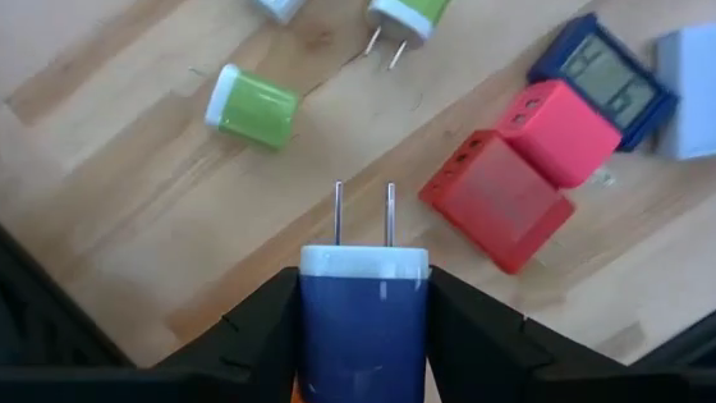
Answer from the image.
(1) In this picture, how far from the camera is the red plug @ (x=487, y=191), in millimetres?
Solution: 187 mm
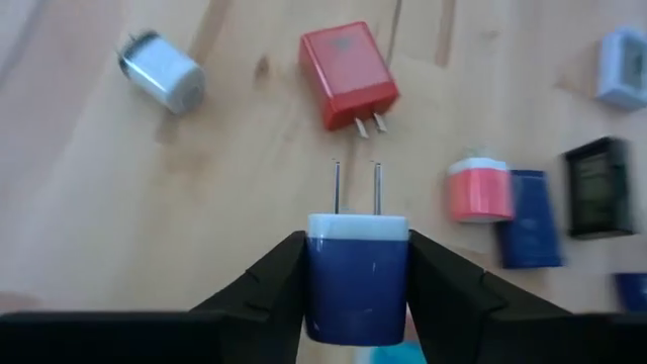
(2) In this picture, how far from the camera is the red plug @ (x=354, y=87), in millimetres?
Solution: 189 mm
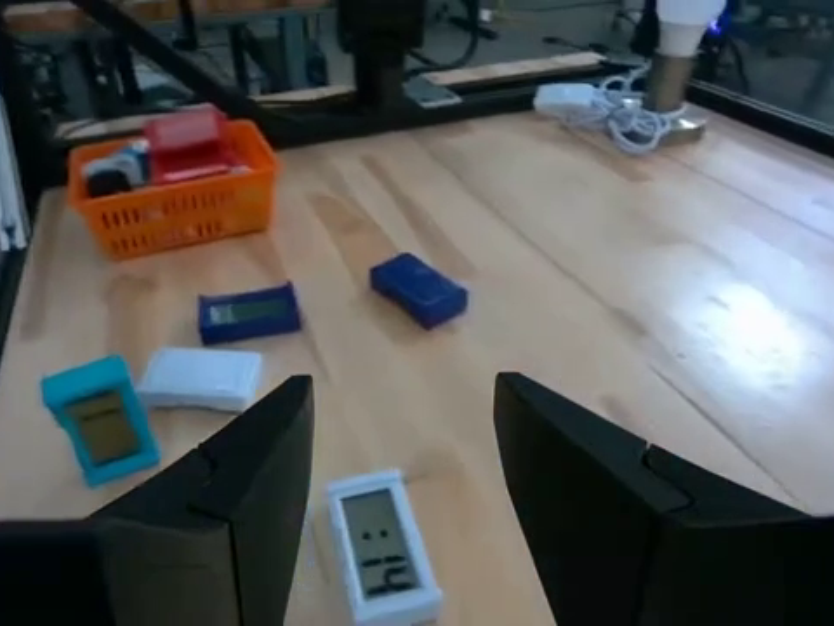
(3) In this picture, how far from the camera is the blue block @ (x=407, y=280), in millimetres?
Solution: 373 mm
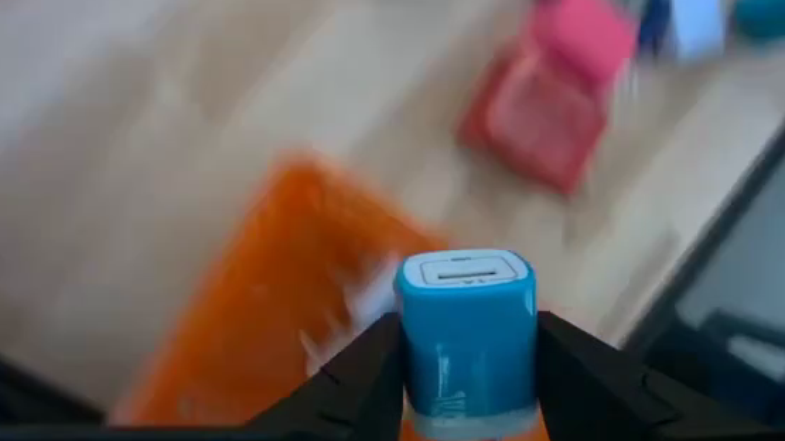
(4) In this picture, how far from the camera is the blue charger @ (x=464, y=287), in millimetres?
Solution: 84 mm
